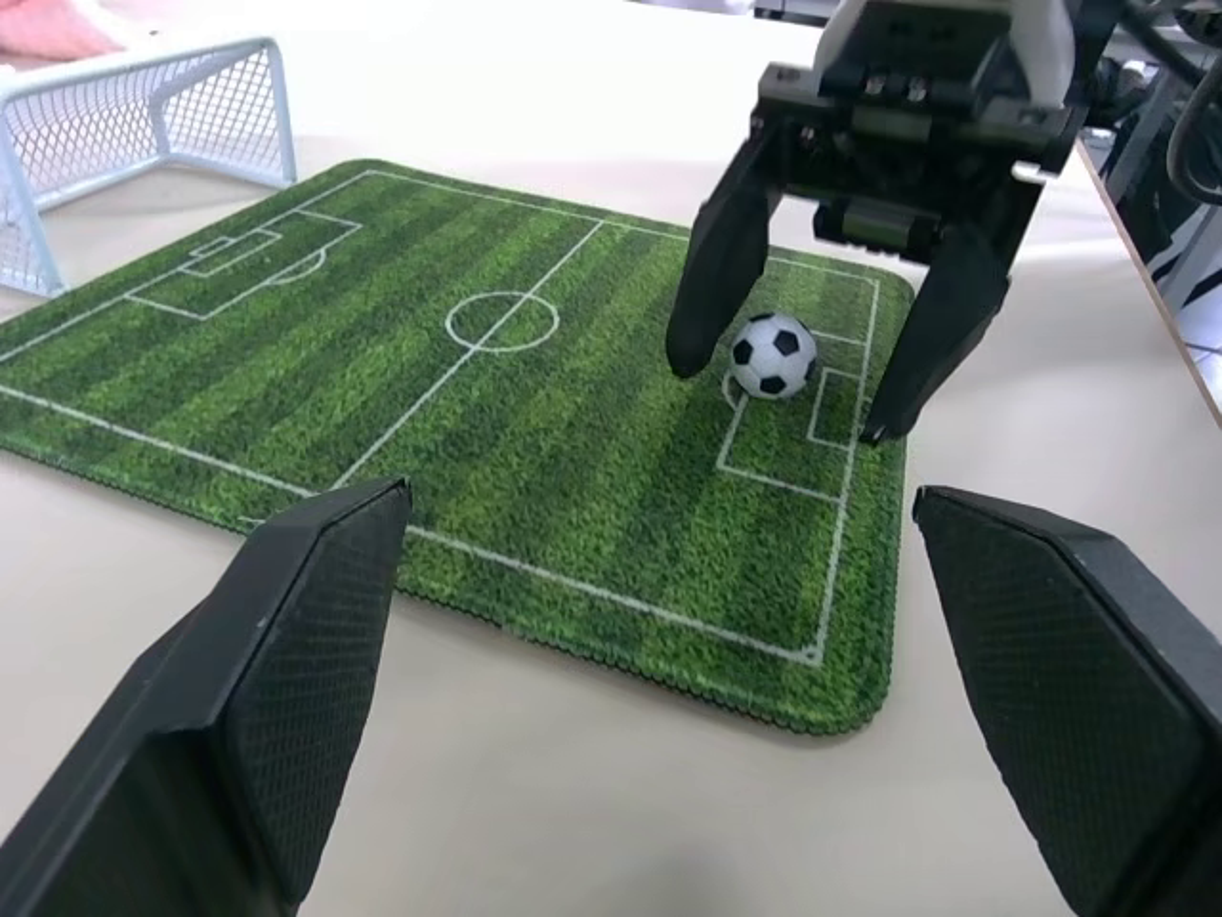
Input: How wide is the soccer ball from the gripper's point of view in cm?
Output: The true width of the soccer ball is 2 cm.
